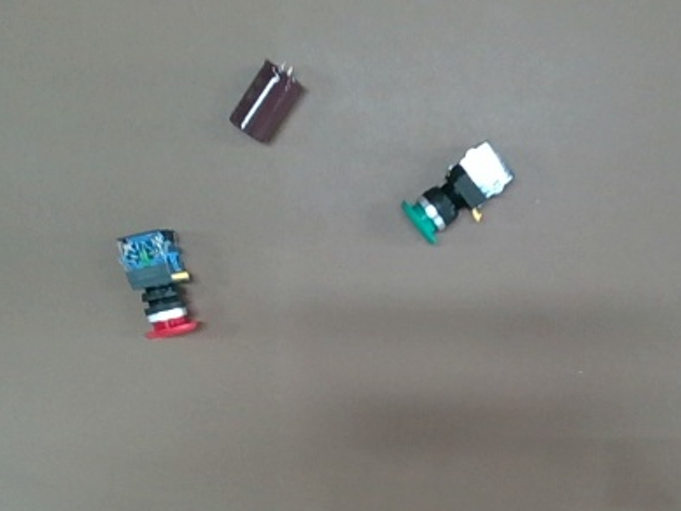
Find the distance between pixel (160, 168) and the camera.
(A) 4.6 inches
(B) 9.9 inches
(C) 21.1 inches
C
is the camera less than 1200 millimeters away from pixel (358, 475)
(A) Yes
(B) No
A
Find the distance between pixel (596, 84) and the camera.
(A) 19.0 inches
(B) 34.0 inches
A
